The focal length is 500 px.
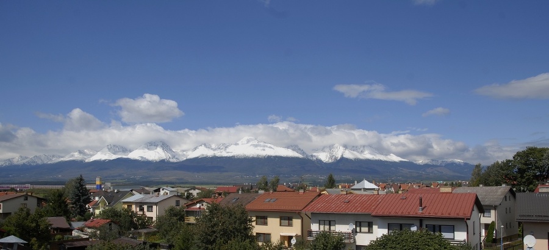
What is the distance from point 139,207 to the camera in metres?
76.3

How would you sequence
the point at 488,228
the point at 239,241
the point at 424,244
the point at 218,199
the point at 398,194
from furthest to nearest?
the point at 218,199, the point at 488,228, the point at 398,194, the point at 239,241, the point at 424,244

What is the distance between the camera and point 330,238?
32.7 metres

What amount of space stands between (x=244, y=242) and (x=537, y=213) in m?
20.8

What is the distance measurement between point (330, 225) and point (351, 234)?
8.32 feet

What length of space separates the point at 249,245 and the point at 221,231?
7590 mm

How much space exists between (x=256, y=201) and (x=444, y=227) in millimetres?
20444

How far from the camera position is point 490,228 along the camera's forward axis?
45.7 metres

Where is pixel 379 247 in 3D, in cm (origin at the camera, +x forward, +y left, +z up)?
(2892, -601, -706)

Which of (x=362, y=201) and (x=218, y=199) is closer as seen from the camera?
(x=362, y=201)

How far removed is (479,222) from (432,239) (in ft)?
40.6

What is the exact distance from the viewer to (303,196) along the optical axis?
48.2m

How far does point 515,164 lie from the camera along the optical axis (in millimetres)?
66875

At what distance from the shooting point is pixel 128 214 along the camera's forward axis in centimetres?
6153

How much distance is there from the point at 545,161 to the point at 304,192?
34.5 meters

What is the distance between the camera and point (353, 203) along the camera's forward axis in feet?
135

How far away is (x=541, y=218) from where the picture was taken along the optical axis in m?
34.6

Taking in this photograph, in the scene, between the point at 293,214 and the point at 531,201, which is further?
the point at 293,214

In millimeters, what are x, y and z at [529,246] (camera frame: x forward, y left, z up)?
(23906, -12129, -5753)

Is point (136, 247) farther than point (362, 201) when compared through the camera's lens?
No

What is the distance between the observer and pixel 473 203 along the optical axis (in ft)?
115

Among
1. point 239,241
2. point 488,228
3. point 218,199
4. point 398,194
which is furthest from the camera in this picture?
point 218,199

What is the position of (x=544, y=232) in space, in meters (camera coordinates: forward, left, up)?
(34.91, -18.73, -7.47)
